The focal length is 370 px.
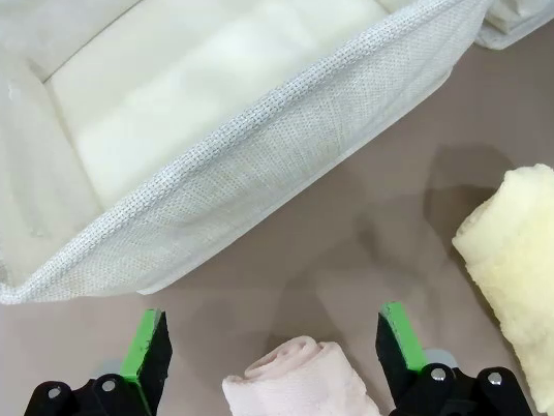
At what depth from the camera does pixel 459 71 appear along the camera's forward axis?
0.24 meters

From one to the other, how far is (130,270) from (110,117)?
0.15m

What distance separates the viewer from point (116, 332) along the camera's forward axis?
0.25m

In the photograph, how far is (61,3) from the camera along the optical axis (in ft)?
0.73

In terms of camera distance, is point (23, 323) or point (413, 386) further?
point (23, 323)

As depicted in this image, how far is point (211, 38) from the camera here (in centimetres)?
26.0

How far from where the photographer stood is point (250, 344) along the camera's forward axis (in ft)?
0.77

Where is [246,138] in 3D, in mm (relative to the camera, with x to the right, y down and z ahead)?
(-10, -22, 116)

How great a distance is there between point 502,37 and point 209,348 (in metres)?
0.32

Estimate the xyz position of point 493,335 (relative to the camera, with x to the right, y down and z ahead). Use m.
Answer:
(0.150, 0.088, 0.219)

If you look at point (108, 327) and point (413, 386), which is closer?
point (413, 386)

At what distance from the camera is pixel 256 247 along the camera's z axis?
24.3 centimetres

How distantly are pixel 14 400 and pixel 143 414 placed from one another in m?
0.29

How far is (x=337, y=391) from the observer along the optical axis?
0.22 meters

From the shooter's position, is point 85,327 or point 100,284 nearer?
point 100,284

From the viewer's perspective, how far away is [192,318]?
0.794 feet

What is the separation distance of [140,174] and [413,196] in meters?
0.19

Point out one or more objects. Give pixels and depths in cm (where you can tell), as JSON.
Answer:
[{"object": "yellow towel", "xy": [537, 278], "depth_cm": 16.1}, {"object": "pink towel", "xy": [300, 396]}]
